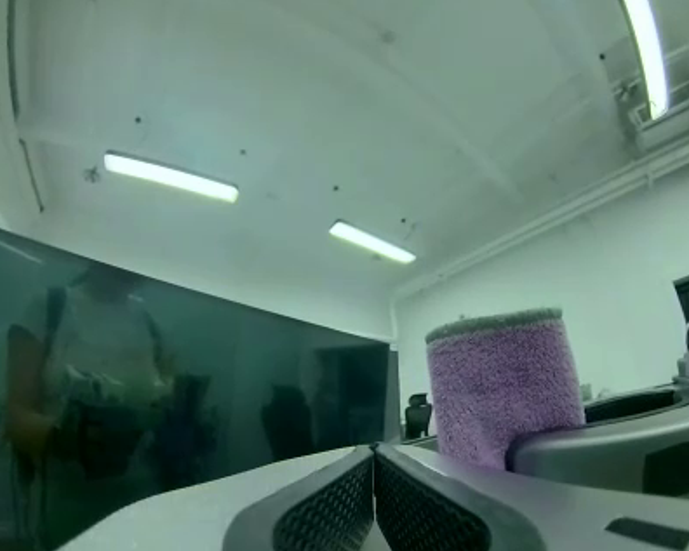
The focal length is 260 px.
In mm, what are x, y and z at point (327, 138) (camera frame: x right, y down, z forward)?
(-175, -1373, 2533)

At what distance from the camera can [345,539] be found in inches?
2.55

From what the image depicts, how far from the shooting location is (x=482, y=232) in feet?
11.804

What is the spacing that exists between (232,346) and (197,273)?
3314 millimetres

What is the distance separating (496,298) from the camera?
306.8 centimetres

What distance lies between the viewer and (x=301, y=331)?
29.9 centimetres

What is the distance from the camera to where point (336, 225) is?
2760 mm

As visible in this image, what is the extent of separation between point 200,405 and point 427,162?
10.108ft

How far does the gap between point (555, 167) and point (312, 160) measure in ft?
9.167

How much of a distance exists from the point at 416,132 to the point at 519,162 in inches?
49.57

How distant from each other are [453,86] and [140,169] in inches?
108.70

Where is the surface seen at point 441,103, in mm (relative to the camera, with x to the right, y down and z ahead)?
(852, -1623, 2173)

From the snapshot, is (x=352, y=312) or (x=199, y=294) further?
(x=352, y=312)

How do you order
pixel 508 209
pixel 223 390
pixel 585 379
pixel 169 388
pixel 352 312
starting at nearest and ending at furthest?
pixel 169 388 → pixel 223 390 → pixel 585 379 → pixel 508 209 → pixel 352 312

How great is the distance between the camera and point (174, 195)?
112.24 inches

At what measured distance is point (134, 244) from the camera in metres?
2.788

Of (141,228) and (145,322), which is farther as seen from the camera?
(141,228)

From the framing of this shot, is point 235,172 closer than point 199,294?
No

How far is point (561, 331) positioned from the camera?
0.090 m

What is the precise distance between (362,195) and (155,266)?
261.6 cm

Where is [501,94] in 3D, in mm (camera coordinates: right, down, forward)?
(1397, -1731, 1996)

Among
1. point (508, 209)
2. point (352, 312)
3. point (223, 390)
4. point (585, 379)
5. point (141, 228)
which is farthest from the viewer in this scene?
point (352, 312)

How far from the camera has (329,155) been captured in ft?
8.896
